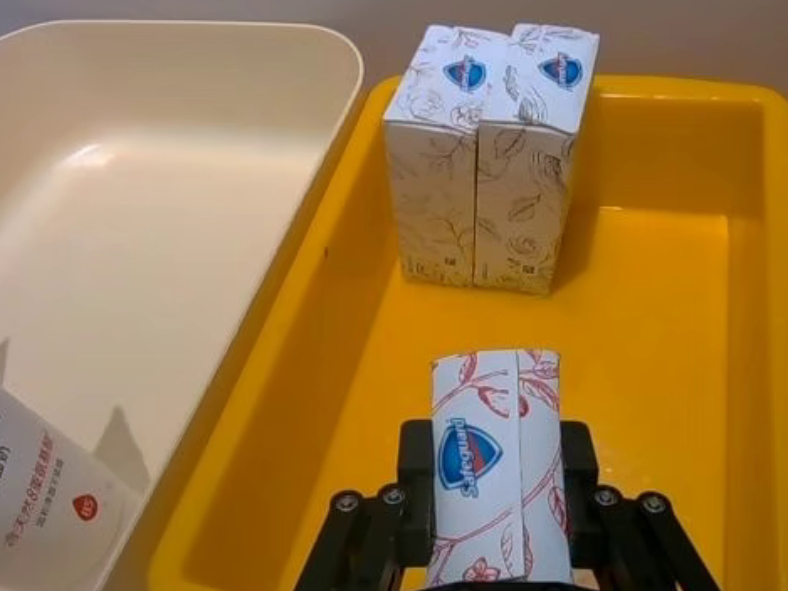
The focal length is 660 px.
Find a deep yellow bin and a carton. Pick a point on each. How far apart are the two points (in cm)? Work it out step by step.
Deep yellow bin: pixel (671, 314), depth ≈ 29.5 cm
Carton: pixel (531, 116), depth ≈ 22.8 cm
Gap in the image plane ≈ 9.8 cm
Depth gap = 29.5 - 22.8 = 6.7 cm
Total distance = sqrt(gap in the image plane^2 + depth gap^2) = sqrt(9.8^2 + 6.7^2) = 11.9 cm
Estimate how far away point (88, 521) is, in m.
0.23
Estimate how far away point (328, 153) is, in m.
0.27
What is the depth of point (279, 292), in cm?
24.2
